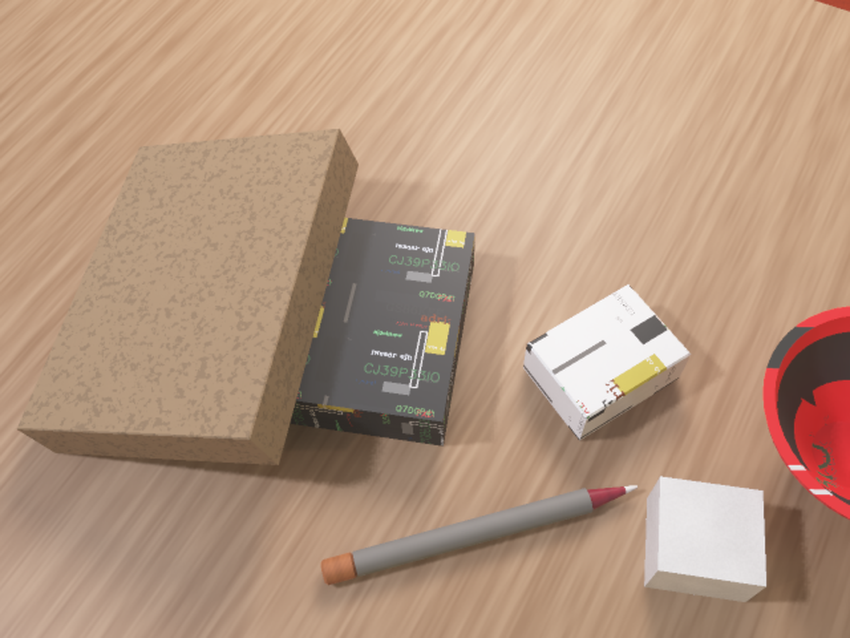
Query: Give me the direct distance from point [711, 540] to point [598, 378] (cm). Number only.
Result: 7.0
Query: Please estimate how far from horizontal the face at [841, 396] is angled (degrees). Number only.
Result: 51
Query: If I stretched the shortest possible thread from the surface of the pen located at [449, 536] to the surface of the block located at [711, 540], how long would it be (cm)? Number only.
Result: 0.5
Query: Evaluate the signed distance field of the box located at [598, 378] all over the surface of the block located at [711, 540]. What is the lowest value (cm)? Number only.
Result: 3.2
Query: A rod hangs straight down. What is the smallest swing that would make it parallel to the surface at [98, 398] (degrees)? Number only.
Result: 75
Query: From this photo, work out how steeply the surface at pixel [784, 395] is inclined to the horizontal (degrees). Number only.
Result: 58
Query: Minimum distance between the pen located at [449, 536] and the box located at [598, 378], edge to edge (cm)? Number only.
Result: 2.1
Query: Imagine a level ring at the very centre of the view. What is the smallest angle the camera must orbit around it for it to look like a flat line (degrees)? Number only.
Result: 60
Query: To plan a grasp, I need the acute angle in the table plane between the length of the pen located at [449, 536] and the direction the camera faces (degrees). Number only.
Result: 78
